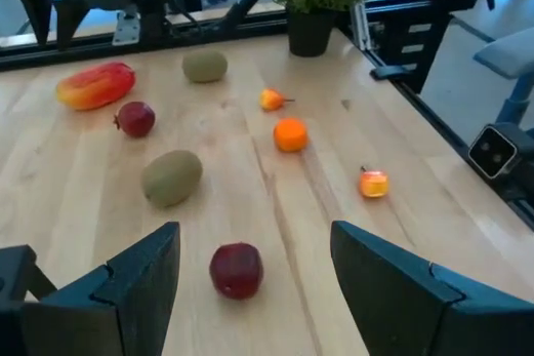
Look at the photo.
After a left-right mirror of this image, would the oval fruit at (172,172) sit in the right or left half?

Right.

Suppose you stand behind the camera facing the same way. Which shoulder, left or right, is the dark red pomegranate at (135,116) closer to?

Left.

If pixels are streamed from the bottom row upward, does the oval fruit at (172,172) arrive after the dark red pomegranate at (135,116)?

No.

